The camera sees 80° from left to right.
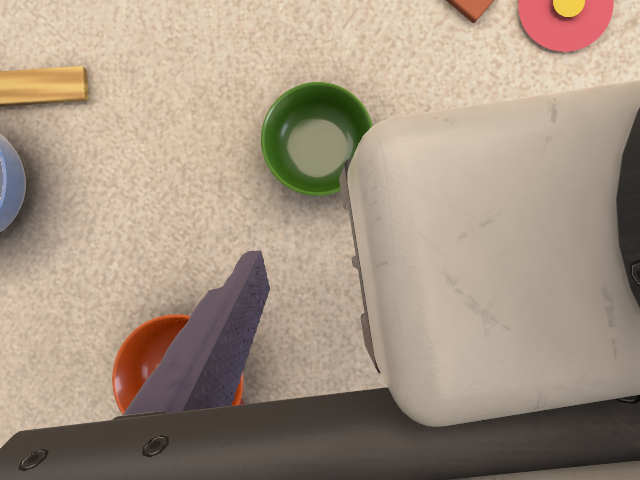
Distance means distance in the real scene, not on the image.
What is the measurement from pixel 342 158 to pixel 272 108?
6.6 centimetres

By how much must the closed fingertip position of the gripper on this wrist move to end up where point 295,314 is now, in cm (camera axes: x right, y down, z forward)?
(-2.5, 5.0, 10.6)

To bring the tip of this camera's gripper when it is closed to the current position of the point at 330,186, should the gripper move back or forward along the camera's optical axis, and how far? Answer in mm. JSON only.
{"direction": "forward", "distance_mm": 86}

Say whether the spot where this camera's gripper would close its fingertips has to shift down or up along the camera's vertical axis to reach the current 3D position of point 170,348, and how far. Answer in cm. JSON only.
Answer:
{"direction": "down", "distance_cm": 2.4}

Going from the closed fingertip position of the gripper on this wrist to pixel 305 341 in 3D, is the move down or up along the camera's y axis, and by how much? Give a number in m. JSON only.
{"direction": "down", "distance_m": 0.072}

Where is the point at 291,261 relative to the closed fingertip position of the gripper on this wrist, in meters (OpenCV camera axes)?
(-0.029, 0.006, 0.105)

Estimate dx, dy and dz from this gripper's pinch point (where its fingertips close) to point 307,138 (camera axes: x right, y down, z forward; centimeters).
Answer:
(-1.5, -9.2, 9.6)

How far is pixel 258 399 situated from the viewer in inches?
12.43

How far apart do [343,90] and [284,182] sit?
3.08 inches

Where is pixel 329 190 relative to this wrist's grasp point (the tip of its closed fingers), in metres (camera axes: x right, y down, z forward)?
(0.001, -0.047, 0.070)

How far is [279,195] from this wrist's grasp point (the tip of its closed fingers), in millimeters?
121

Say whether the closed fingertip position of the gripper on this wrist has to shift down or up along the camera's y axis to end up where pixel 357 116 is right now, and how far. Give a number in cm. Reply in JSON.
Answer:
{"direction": "up", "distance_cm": 10.3}

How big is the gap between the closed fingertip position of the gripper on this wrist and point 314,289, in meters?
0.109

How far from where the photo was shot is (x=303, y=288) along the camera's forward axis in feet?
1.027

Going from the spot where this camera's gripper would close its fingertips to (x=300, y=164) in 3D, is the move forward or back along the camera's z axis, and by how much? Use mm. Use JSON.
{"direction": "forward", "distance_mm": 96}

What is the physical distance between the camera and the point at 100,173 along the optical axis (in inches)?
12.45

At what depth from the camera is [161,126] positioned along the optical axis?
31.4cm

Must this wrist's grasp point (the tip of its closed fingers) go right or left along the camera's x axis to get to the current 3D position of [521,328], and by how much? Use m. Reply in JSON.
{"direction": "right", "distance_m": 0.023}

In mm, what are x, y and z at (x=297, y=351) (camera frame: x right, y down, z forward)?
(-18, 91, 314)
